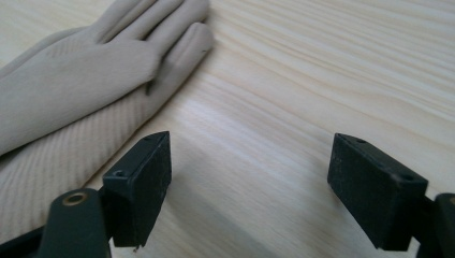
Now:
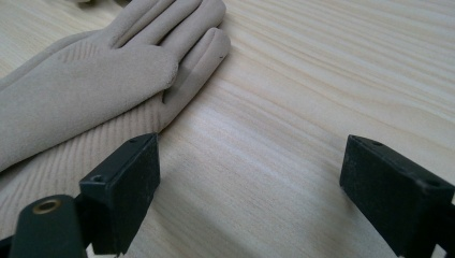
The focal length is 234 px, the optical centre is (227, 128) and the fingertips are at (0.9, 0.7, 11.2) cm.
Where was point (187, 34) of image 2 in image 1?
[170, 29]
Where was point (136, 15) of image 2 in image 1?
[122, 11]
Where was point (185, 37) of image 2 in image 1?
[168, 32]
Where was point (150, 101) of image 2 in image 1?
[134, 93]
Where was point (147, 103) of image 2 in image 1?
[131, 95]
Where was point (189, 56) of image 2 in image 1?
[173, 50]
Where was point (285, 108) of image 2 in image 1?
[266, 98]
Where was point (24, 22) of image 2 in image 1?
[15, 19]
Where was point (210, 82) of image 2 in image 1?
[194, 75]
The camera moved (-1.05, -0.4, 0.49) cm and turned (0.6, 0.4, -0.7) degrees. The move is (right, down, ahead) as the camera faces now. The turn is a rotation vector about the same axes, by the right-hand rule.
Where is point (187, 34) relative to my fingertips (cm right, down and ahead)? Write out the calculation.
Same point in image 1: (170, 29)
Lens distortion: small
With the camera's turn undone = (170, 29) rotated by (-0.6, -0.4, 0.7) degrees = (170, 31)
Parallax in x = 170 − 187 = -17 px
Pixels from centre = 170 − 227 = -57 px
Depth = (focal length × move right − pixels from centre × move ahead) ÷ parallax = (234 × (-1.05) − (-57) × 0.49) ÷ (-17) = (-245.7 − (-27.93)) ÷ (-17) = -217.77 ÷ (-17) = 12.8 cm
Right of the camera = (x − centre x) × depth ÷ focal length = (187 − 227) × 12.8 ÷ 234 = -2.2 cm
Down from the camera = (y − centre y) × depth ÷ focal length = (34 − 128) × 12.8 ÷ 234 = -5.1 cm
Offset = (right, down, depth) − fingertips = (-2.2, -5.1, 12.8) − (0.9, 0.7, 11.2) = (-3.1, -5.8, 1.6) cm
Between the fingers? no
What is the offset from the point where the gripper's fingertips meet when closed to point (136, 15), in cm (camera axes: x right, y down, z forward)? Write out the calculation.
Same point in image 1: (122, 11)
Lens distortion: small
With the camera's turn undone = (122, 11) rotated by (-0.6, -0.4, 0.7) degrees = (122, 12)
Parallax in x = 122 − 136 = -14 px
Pixels from centre = 122 − 227 = -105 px
Depth = (focal length × move right − pixels from centre × move ahead) ÷ parallax = (234 × (-1.05) − (-105) × 0.49) ÷ (-14) = (-245.7 − (-51.45)) ÷ (-14) = -194.25 ÷ (-14) = 13.9 cm
Right of the camera = (x − centre x) × depth ÷ focal length = (136 − 227) × 13.9 ÷ 234 = -5.4 cm
Down from the camera = (y − centre y) × depth ÷ focal length = (15 − 128) × 13.9 ÷ 234 = -6.7 cm
Offset = (right, down, depth) − fingertips = (-5.4, -6.7, 13.9) − (0.9, 0.7, 11.2) = (-6.3, -7.4, 2.7) cm
Between the fingers? no
